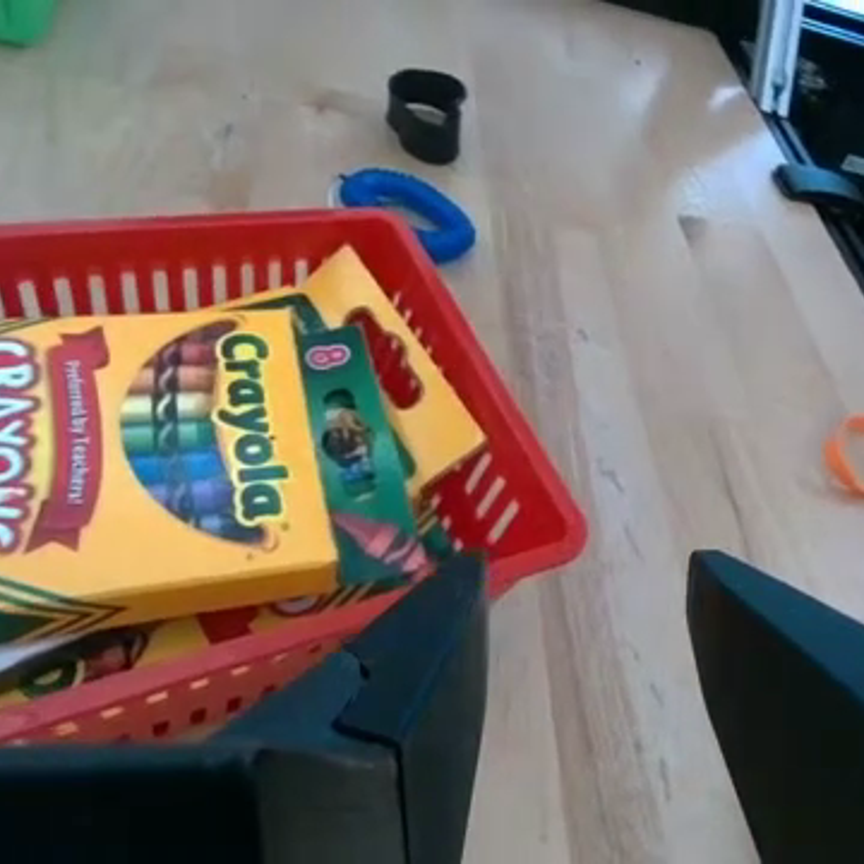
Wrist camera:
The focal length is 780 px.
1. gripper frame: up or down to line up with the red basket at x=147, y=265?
up
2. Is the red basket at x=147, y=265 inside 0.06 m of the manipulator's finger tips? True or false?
false
